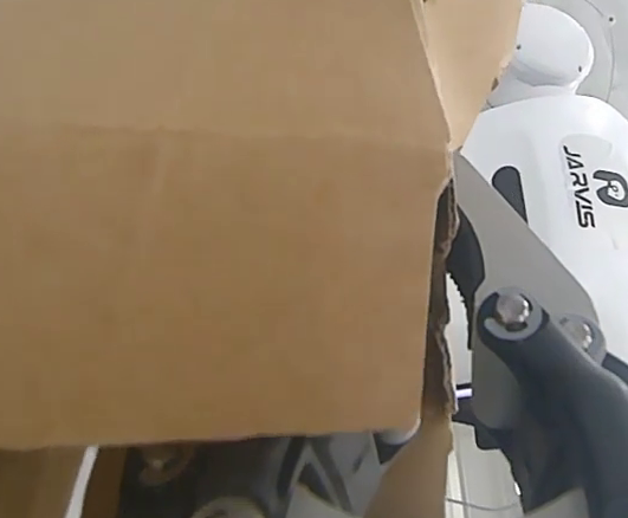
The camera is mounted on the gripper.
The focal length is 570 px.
### distance camera point (27, 214)
A) 266 millimetres
B) 141 millimetres
C) 75 millimetres
C

### So how far is point (27, 214) from point (212, 470)?
A) 21 millimetres
B) 38 millimetres
B

### What is the direct line distance between point (384, 69) and point (599, 392)?
A) 120 millimetres
B) 55 millimetres
C) 26 millimetres
B

### How much is the distance from point (340, 228) to point (279, 118)? (in millimetres)
16 millimetres.

### Estimate the camera's range to point (279, 118).
A) 41 millimetres
B) 74 millimetres
B

